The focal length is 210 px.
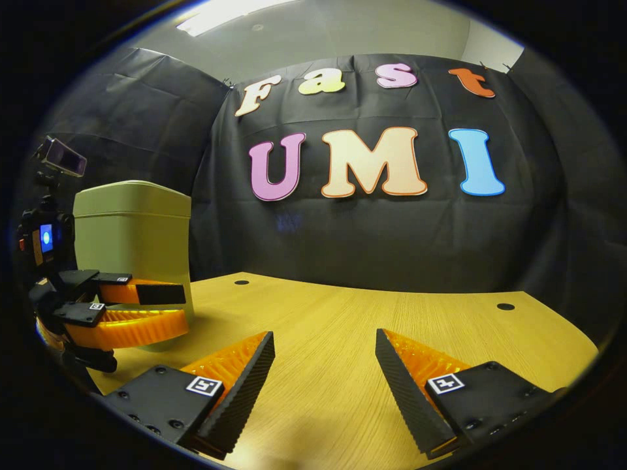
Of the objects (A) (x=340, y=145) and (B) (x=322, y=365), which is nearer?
(B) (x=322, y=365)

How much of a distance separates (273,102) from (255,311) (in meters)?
1.097

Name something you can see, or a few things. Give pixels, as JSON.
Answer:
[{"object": "bin", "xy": [133, 245]}]

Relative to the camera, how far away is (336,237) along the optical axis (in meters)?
0.744

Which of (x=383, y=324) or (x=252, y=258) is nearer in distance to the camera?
(x=383, y=324)

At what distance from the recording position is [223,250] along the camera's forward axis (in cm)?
107.0

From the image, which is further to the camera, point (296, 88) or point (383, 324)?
point (296, 88)

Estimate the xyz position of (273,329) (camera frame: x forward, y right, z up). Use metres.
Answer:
(0.391, -0.088, -0.226)

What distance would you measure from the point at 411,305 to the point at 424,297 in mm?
86

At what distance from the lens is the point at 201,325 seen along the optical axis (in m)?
0.376

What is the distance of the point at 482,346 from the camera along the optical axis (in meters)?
0.217

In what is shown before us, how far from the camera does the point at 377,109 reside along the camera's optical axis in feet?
2.095

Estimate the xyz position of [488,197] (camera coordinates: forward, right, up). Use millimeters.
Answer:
(475, 559, 146)

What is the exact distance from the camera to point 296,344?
327 mm

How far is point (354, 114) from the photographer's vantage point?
68.3 centimetres

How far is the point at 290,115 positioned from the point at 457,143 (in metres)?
0.736

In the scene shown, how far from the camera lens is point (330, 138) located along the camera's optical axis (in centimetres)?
72.7

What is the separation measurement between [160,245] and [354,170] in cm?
63.9
